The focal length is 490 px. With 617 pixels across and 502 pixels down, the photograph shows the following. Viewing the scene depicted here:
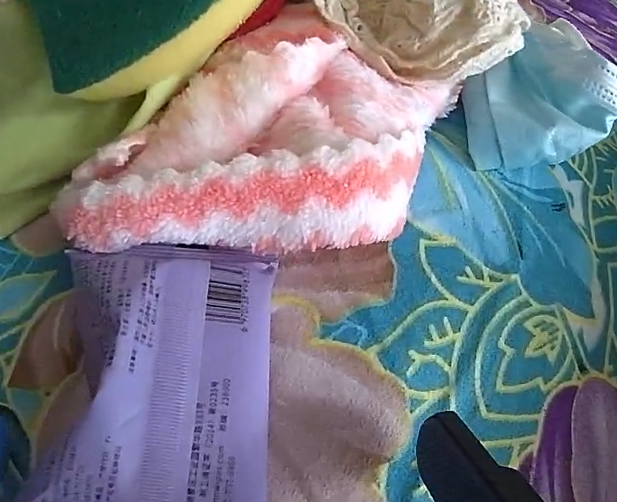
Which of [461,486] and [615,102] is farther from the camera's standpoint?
[615,102]

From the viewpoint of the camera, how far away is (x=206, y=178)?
0.400 feet

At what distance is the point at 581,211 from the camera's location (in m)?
0.164

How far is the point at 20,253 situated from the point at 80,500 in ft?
0.286

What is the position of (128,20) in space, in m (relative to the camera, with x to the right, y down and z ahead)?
(-0.045, -0.063, 0.115)

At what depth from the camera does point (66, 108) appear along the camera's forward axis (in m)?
0.144

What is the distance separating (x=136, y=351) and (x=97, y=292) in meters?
0.022

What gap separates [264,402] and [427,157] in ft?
0.330

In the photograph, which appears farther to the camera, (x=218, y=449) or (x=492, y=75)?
(x=492, y=75)

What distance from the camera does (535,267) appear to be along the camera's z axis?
5.91 inches

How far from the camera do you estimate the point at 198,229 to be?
4.87 inches

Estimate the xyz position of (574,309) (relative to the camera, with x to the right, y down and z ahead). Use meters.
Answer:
(0.089, 0.018, 0.145)

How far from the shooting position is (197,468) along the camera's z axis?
97 millimetres

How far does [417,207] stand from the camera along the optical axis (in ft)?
0.513

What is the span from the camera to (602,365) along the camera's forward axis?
13.6 cm

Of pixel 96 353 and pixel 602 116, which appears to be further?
pixel 602 116

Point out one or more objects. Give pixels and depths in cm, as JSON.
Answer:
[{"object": "purple packet", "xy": [156, 423], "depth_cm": 9.8}, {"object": "pink towel", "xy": [265, 167], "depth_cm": 12.5}]

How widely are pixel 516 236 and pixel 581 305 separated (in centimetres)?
3.2
